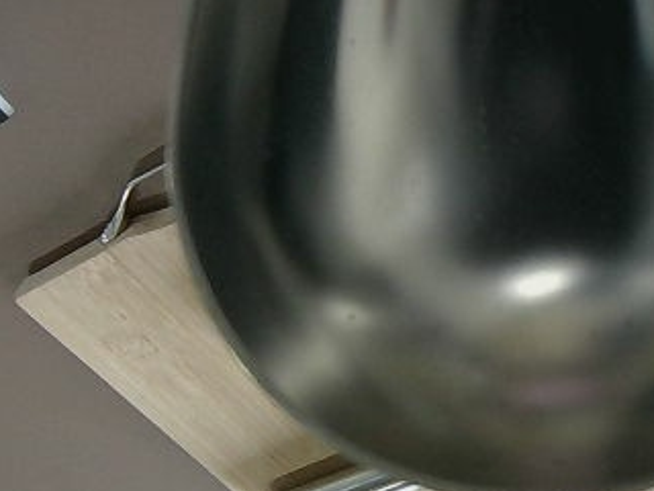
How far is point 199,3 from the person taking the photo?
121mm

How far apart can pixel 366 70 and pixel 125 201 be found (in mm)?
347

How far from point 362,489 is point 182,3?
257mm

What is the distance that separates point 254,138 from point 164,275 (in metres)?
0.348

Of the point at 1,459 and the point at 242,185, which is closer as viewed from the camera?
the point at 242,185

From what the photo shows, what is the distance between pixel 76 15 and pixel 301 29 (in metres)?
0.311

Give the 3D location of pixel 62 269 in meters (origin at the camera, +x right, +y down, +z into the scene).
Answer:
(-0.123, 0.011, 0.464)

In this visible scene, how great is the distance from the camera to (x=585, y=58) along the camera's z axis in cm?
10.6

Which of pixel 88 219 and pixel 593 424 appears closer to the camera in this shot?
pixel 593 424

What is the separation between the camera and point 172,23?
0.392m

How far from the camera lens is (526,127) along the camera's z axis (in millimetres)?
104

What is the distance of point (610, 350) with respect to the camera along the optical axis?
10.2cm

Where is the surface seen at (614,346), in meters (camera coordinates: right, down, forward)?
(0.032, 0.011, 0.102)

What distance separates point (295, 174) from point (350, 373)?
2.3 cm

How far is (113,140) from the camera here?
43.2cm

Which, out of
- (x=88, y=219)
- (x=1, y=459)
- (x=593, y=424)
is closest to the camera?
(x=593, y=424)

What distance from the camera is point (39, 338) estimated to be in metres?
0.515

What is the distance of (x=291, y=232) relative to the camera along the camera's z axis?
0.352 feet

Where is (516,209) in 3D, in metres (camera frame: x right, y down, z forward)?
(0.021, -0.004, 0.102)

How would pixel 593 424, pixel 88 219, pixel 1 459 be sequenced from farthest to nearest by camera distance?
pixel 1 459, pixel 88 219, pixel 593 424

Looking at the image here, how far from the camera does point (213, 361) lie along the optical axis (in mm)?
481

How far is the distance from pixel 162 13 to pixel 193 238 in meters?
0.294
